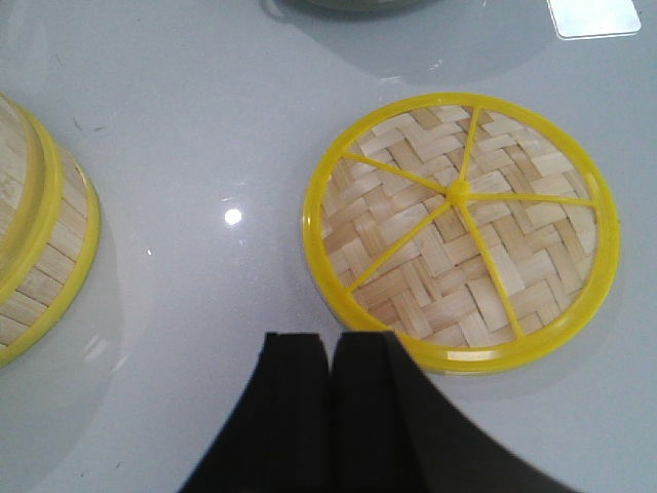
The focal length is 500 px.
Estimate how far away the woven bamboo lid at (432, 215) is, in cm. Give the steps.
Real span ≈ 21.9 cm
Edge pixels: (323, 158), (601, 303)
Apparent span = √((601 - 323)² + (303 - 158)²) = 314 px
Distance from the camera = focal length · real span / apparent span = 500 · 21.9 / 314 = 34.9 cm
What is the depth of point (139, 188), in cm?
42.6
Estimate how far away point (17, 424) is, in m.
0.35
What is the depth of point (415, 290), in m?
0.33
